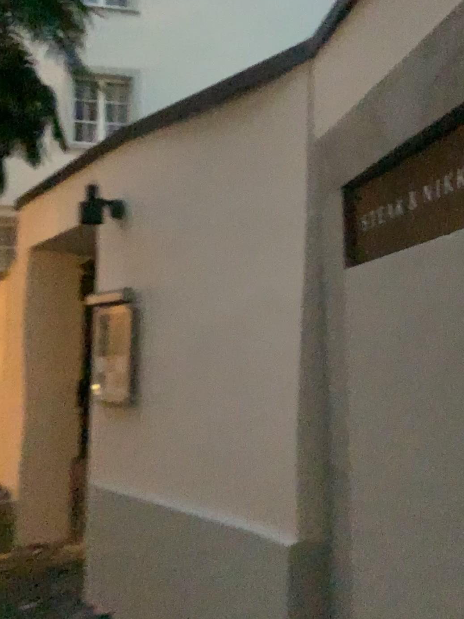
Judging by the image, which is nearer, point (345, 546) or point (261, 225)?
point (345, 546)

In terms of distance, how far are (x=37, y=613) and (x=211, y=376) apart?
1.70 meters

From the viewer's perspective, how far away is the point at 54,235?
194 inches

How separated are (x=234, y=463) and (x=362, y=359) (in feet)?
3.02

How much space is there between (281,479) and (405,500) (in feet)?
2.66

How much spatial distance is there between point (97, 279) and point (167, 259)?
64 cm

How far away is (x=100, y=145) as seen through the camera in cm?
408

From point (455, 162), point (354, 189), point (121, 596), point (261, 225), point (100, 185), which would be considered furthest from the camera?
point (100, 185)

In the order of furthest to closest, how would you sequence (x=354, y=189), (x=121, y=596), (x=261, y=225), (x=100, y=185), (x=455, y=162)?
1. (x=100, y=185)
2. (x=121, y=596)
3. (x=261, y=225)
4. (x=354, y=189)
5. (x=455, y=162)

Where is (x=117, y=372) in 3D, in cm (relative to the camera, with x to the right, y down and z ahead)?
(-58, 32, 371)

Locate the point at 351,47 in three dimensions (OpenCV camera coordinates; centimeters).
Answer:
(40, -87, 234)

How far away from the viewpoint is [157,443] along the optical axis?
3.43 metres

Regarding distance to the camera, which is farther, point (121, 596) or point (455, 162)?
point (121, 596)

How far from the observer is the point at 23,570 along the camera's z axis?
4566 mm

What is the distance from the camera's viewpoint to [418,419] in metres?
1.85

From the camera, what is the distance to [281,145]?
2.88 metres

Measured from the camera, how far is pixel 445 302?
1.70 metres

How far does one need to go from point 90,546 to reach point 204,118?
2.29m

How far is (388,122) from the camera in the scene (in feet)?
6.73

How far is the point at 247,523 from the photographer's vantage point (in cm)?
283

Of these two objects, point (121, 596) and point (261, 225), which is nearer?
point (261, 225)

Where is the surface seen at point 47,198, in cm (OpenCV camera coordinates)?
(-126, -76, 492)

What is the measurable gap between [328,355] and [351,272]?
1.28 feet
